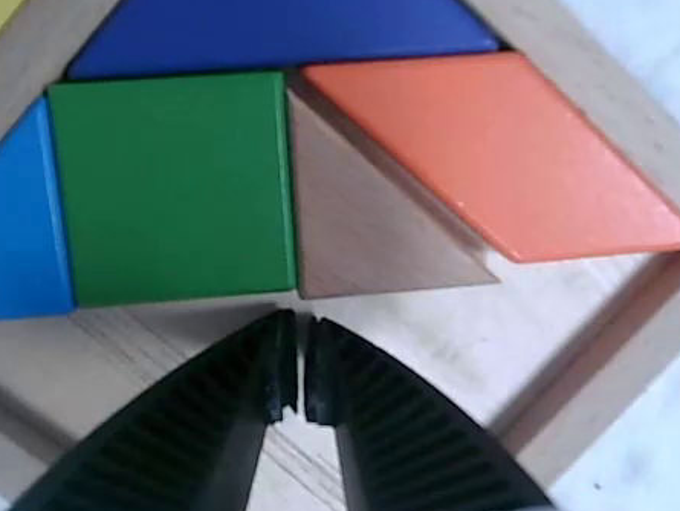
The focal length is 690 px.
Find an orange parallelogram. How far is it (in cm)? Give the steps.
Pixel: (495, 158)
Endpoints: (456, 211), (560, 94)
Apparent size = sqrt((560 - 456)^2 + (211 - 94)^2) = 157 px
Real size ≈ 2.6 cm
Depth = focal length * real size / apparent size = 690 * 2.6 / 157 = 11.4 cm
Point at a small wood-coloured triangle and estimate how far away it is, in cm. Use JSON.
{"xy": [365, 218], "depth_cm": 11.3}
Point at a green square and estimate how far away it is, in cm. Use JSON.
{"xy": [171, 190], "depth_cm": 10.9}
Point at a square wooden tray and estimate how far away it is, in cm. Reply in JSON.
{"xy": [618, 303], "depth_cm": 13.0}
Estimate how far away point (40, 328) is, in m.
0.119
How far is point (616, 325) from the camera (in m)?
0.128
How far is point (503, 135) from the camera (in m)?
0.113
